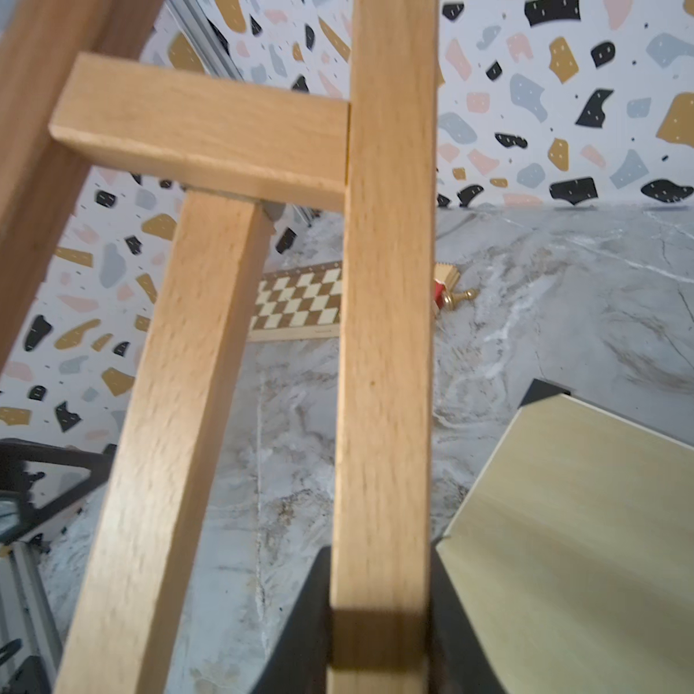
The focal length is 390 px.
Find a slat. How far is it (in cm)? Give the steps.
Location: (202, 131)
Edge pixels: (58, 104), (346, 157)
Size in pixels = √((346 − 58)² + (157 − 104)²) = 293 px
Real size ≈ 6.5 cm
Distance from the camera = focal length × real size / size in pixels = 390 × 6.5 / 293 = 8.7 cm
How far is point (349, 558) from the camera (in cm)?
7.2
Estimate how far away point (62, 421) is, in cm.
60.1
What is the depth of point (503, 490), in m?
0.328
